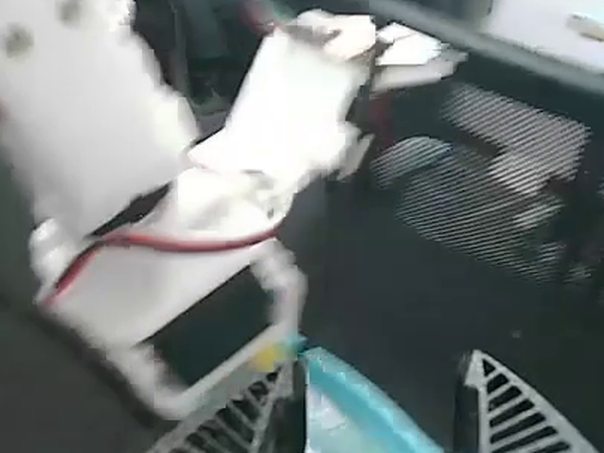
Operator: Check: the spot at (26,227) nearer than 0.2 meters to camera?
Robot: Nope
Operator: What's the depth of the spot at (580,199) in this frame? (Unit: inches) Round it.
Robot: The depth is 20 inches.
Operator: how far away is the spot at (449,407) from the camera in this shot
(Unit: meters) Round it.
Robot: Close to 0.41 meters.
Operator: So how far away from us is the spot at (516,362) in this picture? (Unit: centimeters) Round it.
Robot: 44 centimeters from the camera.
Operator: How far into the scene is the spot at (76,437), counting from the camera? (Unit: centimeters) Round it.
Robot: Roughly 39 centimeters.
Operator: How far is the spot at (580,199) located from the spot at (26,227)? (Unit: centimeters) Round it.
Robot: Just about 43 centimeters.
